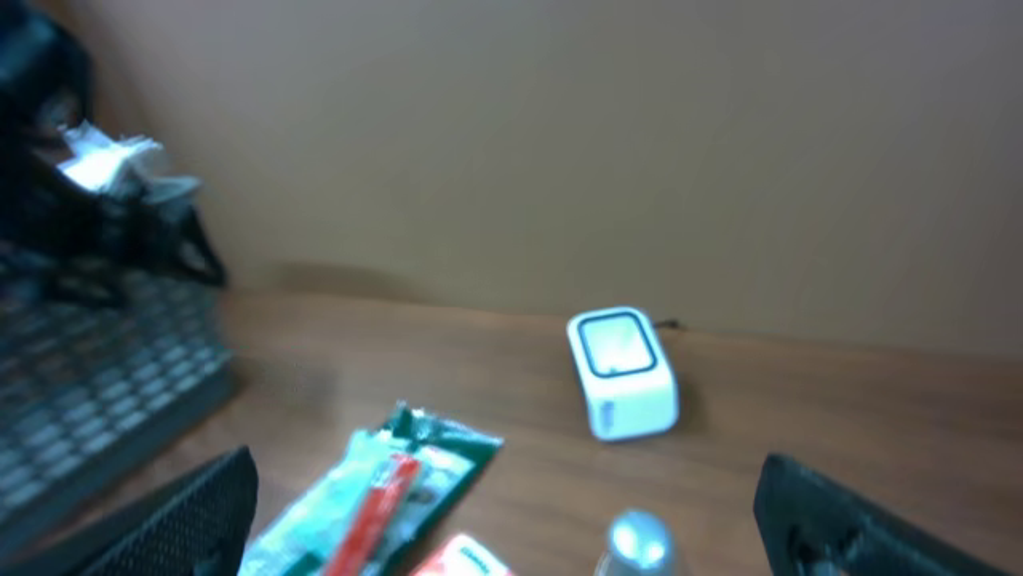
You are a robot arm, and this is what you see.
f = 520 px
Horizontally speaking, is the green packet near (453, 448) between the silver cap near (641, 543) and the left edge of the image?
Yes
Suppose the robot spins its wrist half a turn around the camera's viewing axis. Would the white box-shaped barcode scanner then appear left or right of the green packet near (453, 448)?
Left
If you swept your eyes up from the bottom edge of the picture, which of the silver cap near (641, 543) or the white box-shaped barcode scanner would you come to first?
The silver cap
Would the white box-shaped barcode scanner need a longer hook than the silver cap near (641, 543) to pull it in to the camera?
Yes
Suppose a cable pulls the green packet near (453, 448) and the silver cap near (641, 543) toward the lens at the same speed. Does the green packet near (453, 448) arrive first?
No
